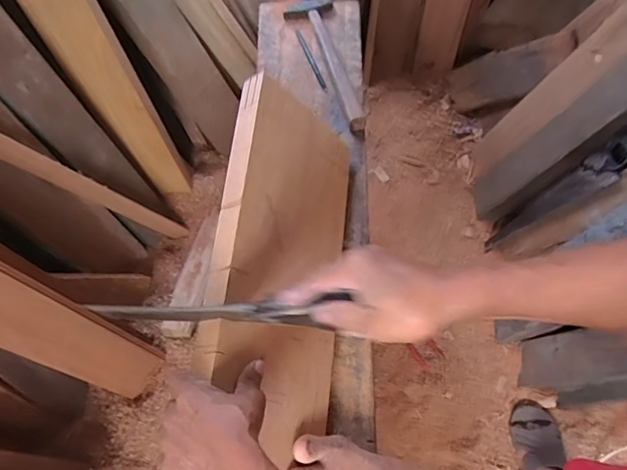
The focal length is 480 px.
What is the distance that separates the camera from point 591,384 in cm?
110.6

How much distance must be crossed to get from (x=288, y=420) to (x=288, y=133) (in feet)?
1.205

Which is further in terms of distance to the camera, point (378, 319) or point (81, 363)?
point (81, 363)

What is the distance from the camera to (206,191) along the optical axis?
1.198 m

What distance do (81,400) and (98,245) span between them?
0.981 feet

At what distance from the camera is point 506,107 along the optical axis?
135.6cm

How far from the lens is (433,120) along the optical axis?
1488mm

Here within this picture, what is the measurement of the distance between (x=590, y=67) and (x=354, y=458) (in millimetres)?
1032

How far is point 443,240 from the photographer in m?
1.349

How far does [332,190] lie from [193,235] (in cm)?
57.0

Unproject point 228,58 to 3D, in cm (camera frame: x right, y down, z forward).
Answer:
(-21.2, -43.9, 127.5)

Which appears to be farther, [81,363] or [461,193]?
[461,193]

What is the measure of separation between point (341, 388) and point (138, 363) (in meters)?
0.444

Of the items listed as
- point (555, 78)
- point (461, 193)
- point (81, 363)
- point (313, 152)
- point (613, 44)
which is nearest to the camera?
point (313, 152)

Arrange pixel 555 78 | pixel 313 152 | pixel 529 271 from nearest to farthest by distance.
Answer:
pixel 529 271, pixel 313 152, pixel 555 78

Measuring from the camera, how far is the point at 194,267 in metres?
1.077

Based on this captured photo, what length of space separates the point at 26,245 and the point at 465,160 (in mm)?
1142

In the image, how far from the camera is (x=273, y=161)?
0.618m

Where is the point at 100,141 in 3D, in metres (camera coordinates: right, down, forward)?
(-0.409, -0.177, 0.967)

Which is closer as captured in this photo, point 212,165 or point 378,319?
point 378,319

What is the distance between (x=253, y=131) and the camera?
1.982 feet

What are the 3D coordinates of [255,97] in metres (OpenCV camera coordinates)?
(-0.072, -0.170, 0.631)

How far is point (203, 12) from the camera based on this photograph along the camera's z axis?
4.009 ft
